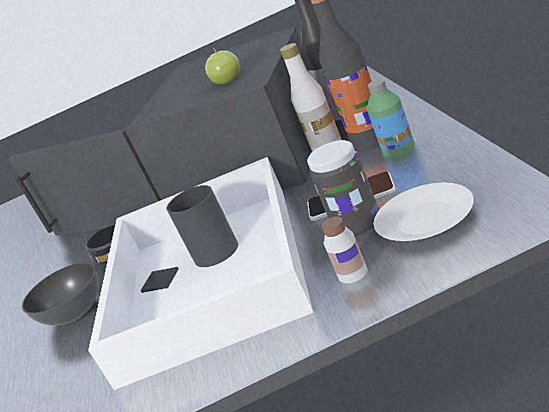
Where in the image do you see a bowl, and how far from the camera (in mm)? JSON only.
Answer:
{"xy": [62, 292], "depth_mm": 1314}

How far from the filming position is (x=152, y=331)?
1.000 metres

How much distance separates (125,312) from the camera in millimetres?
1171

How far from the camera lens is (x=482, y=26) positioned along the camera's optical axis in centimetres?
370.9

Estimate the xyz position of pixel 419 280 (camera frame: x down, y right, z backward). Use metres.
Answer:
(0.098, 0.193, -0.982)

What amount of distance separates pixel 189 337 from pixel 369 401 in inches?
35.81

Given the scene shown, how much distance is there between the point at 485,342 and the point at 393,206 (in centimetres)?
82.1

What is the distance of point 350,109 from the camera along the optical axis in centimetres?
134.3

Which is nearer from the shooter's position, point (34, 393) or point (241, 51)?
point (34, 393)

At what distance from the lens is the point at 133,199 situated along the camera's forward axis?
1457 millimetres

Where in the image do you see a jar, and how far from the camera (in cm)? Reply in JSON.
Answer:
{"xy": [343, 185], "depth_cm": 109.5}

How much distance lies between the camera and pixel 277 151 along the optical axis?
1335mm

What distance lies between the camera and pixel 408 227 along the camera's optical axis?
1.094m

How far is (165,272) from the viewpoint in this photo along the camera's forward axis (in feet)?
4.125

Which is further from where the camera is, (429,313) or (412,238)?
(412,238)

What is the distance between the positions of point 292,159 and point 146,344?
1.559ft

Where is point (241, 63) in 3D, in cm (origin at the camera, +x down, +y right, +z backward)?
(-28.1, -6.5, -146.0)

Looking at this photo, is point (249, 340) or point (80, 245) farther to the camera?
point (80, 245)

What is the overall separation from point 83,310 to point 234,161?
1.235ft
